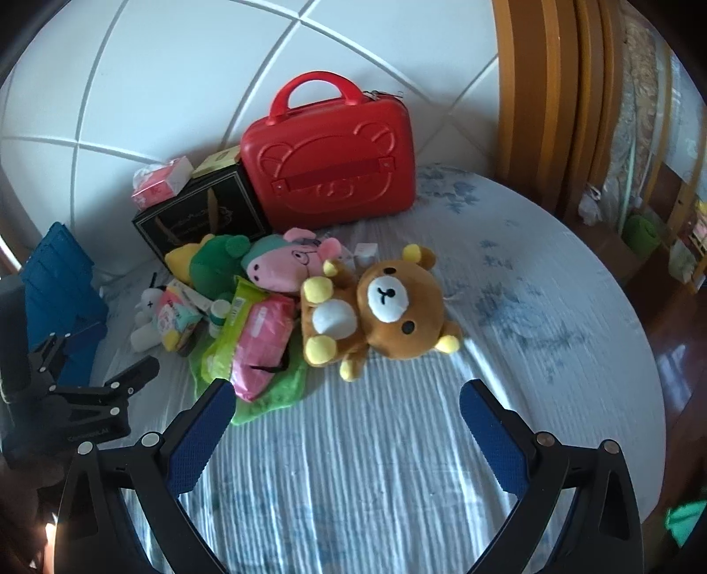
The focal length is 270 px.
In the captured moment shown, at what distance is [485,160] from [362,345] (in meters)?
0.685

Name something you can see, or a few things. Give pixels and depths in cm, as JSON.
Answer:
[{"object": "brown bear plush", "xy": [375, 309], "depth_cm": 28.0}, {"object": "striped bedsheet", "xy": [354, 463], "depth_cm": 27.0}]

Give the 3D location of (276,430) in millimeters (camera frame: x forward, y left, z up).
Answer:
(309, 91, -163)

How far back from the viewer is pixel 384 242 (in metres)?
0.474

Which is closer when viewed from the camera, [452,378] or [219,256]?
[452,378]

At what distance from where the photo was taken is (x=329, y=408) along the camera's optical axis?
31.7 centimetres

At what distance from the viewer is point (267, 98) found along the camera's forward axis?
43.7 centimetres

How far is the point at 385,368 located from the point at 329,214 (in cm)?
29.6

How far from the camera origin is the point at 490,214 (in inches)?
18.60

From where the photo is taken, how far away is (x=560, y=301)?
1.081 ft

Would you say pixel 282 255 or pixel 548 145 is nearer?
pixel 282 255

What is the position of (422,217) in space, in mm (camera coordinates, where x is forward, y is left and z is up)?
(499, -144, 165)

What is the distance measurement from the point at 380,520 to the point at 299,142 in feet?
1.714

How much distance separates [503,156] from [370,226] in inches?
17.07

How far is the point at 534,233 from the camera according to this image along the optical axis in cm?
42.3

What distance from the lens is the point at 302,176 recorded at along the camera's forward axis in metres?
0.419

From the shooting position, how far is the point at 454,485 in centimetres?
23.0

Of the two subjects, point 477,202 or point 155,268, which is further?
point 155,268
